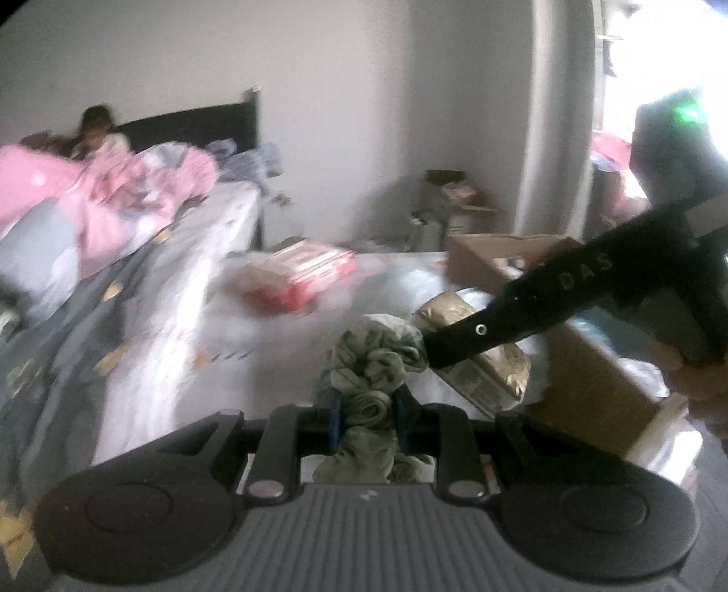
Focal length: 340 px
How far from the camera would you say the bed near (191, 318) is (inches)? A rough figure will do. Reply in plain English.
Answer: From where the picture was taken, the bed near (191, 318) is about 15in away.
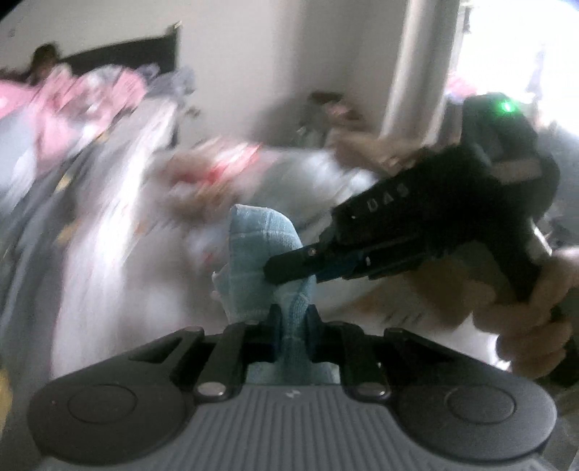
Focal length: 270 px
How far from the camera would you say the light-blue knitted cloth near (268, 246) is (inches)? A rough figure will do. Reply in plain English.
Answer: From where the picture was taken, the light-blue knitted cloth near (268, 246) is about 7in away.
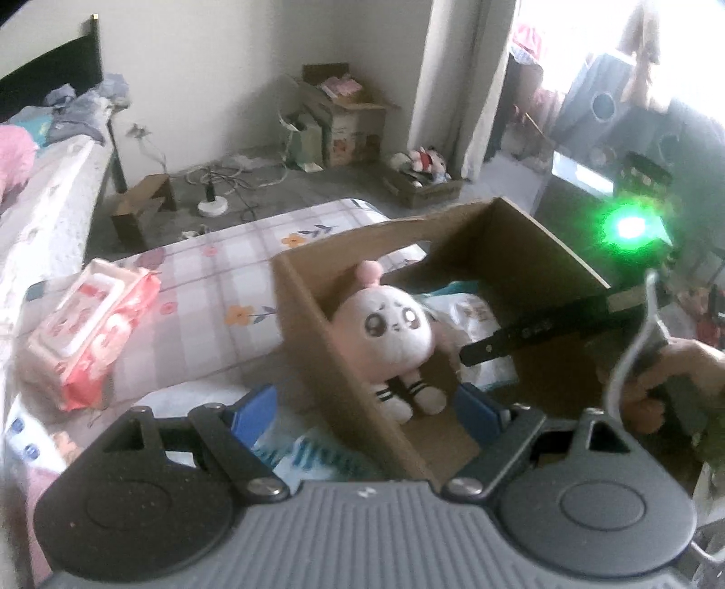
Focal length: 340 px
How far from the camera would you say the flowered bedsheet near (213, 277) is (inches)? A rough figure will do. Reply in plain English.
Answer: From where the picture was taken, the flowered bedsheet near (213, 277) is about 16in away.
